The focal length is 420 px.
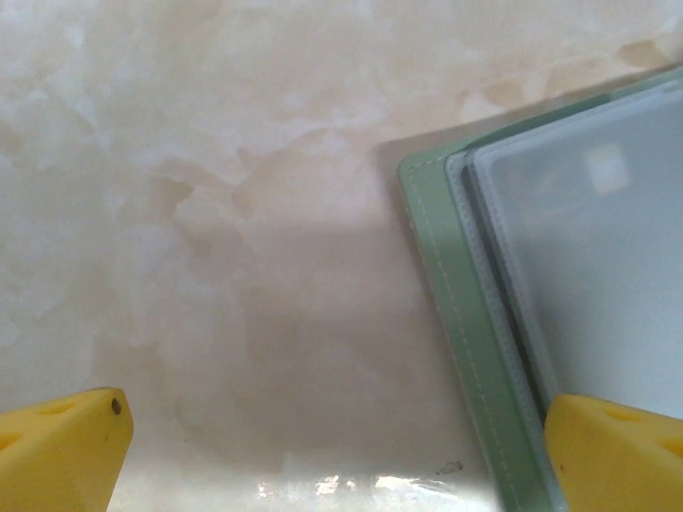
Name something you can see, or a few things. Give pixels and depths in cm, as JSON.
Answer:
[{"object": "table", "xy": [160, 160], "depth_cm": 12.2}]

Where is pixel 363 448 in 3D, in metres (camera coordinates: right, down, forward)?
(0.008, 0.052, 0.116)

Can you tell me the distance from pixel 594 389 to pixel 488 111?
0.079 meters

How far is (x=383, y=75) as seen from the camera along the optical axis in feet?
0.380

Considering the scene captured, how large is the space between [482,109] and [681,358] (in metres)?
0.083

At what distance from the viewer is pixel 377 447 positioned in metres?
0.115

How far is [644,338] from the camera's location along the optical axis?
0.357 feet

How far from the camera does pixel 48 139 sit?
0.125m

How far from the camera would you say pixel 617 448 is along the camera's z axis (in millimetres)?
72

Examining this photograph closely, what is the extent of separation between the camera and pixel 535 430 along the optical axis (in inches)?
4.18

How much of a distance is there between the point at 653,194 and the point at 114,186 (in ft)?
0.490

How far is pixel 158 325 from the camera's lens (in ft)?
0.399

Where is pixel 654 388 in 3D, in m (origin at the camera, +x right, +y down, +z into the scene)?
(0.084, 0.034, 0.108)

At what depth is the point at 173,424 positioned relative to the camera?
121 millimetres

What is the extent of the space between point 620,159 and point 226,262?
0.110 m
